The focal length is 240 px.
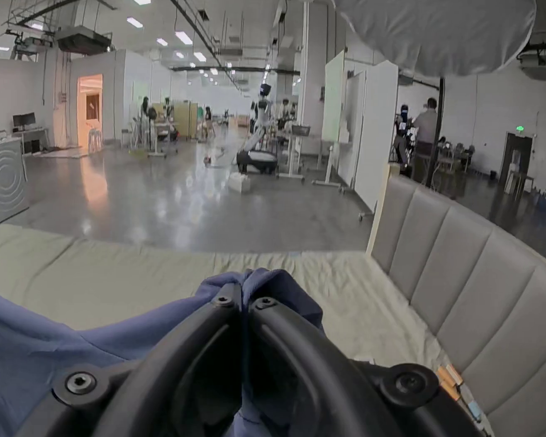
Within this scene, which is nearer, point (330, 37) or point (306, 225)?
point (306, 225)

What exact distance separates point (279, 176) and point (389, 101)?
2.188m

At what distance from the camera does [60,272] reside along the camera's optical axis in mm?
602

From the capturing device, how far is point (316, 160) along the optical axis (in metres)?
5.251

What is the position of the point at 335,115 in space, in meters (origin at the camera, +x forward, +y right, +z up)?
(3.448, 1.032, 1.599)

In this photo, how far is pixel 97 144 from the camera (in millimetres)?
5005

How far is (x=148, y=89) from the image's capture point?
5.978 meters

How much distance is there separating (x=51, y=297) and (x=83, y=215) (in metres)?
2.015

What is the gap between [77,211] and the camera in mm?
2020

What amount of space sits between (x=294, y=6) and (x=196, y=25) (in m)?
3.078

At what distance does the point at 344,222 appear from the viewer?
2485 mm

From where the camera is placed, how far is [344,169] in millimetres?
3744

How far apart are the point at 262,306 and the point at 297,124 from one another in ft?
13.362

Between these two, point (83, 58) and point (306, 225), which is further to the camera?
point (83, 58)

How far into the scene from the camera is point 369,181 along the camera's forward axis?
2774 mm

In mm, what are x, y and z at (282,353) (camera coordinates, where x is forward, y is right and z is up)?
(72, 4, -45)

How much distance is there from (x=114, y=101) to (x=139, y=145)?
160.3cm

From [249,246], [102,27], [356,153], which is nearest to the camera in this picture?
[249,246]

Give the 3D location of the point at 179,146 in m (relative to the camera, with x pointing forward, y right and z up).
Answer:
(5.838, -2.537, 1.934)

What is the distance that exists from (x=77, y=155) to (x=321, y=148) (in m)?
5.824

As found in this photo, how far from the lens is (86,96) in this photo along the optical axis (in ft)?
16.469

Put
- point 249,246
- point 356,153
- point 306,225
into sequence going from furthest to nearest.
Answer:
point 356,153, point 306,225, point 249,246

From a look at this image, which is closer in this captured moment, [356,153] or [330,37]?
[356,153]
